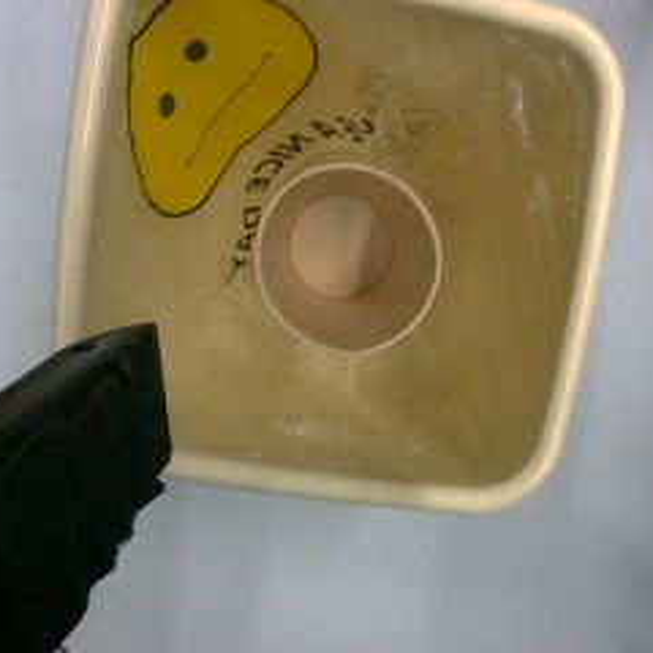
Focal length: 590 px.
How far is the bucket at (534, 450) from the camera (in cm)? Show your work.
Actual size ≈ 16.1 cm
Edges: (60, 207), (601, 270)
Size in pixels = √((601 − 60)² + (270 − 207)²) = 545 px
Distance from the camera = focal length × actual size / size in pixels = 590 × 16.1 / 545 = 17.4 cm
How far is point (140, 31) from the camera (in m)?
0.171
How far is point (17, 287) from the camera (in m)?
0.315
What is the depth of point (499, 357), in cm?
22.5
